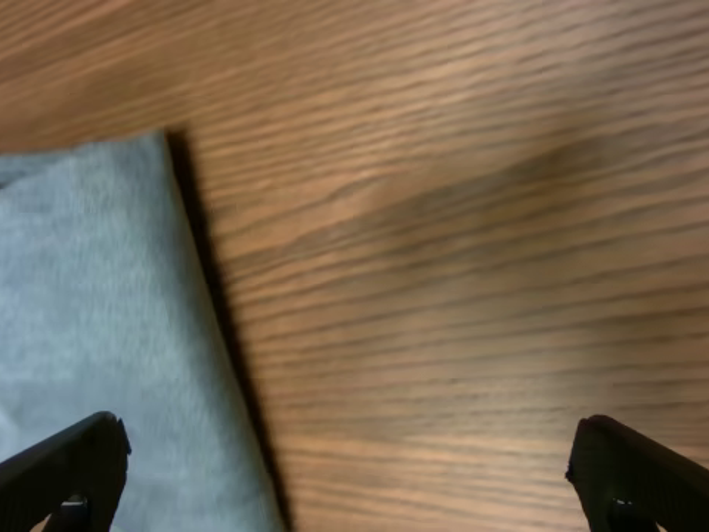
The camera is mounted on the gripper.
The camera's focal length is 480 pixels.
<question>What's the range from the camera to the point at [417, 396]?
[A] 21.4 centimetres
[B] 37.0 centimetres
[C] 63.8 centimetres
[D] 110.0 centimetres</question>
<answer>[A] 21.4 centimetres</answer>
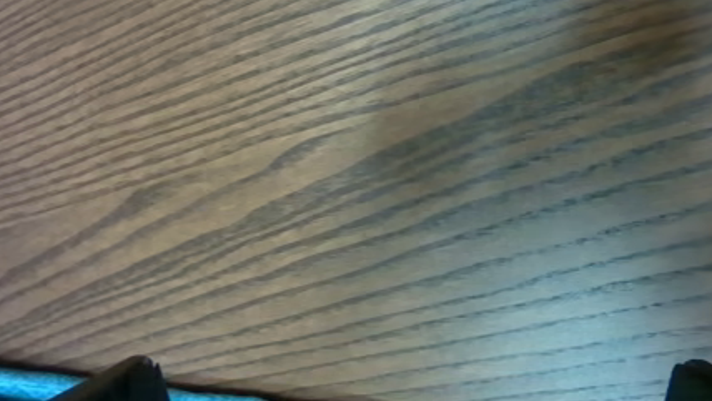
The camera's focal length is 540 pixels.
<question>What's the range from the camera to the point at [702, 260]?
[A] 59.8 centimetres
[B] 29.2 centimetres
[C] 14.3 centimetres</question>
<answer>[C] 14.3 centimetres</answer>
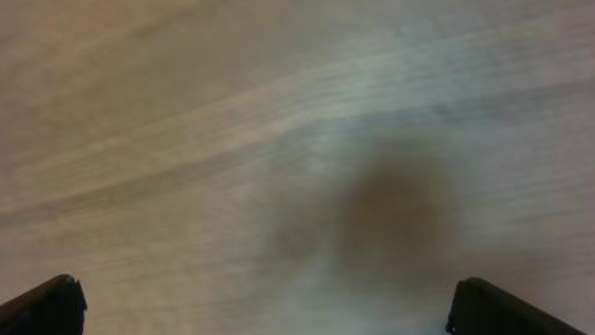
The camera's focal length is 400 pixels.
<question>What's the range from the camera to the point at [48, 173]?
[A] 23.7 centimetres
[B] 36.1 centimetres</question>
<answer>[A] 23.7 centimetres</answer>
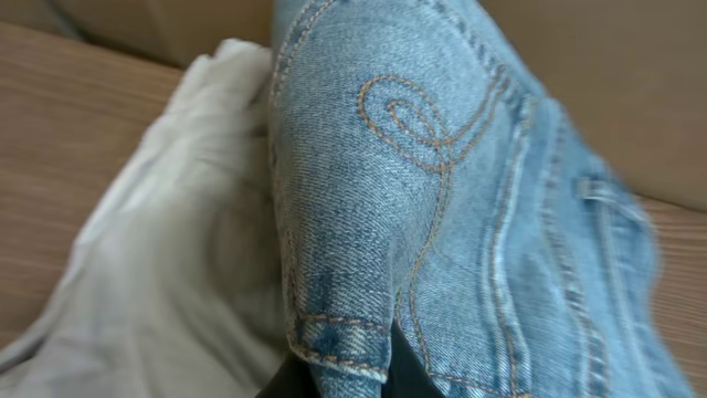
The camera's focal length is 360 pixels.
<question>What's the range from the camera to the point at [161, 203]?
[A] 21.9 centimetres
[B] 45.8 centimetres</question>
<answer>[A] 21.9 centimetres</answer>
